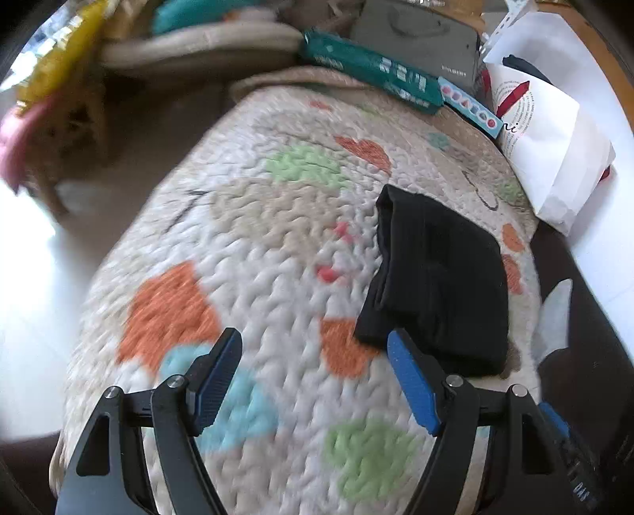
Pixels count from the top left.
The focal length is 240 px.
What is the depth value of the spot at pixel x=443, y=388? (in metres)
0.067m

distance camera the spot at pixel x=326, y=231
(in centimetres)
23.7cm

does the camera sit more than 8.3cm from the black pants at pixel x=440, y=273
yes

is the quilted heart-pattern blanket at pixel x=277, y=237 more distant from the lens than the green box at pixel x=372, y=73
no

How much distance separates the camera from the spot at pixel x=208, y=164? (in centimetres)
24.1cm

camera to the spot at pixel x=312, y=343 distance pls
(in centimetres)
18.4cm

